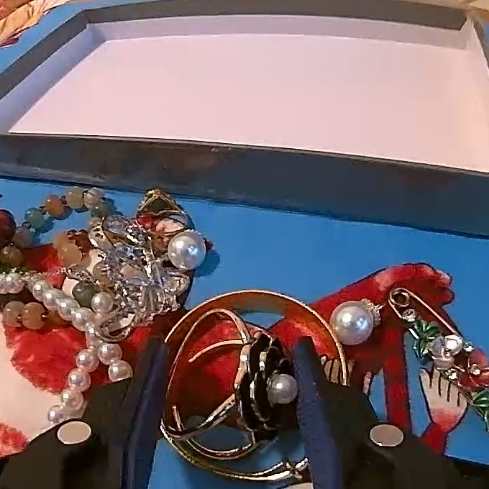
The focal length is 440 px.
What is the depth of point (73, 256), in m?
0.170
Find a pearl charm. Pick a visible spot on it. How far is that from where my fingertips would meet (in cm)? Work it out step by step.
Where the fingertips would meet: pixel (230, 365), depth ≈ 12.9 cm
Pearl charm: pixel (353, 320), depth ≈ 12.9 cm
Forward = object depth − fingertip depth = 12.9 − 12.9 = 0.0 cm
Right of the fingertips ≈ 3.7 cm
Down from the fingertips ≈ -1.3 cm
Straight-line distance = √(forward² + right² + down²) = √(0.0² + 3.7² + (-1.3)²) = 3.9 cm
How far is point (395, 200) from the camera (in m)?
0.153
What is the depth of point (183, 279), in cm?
15.8
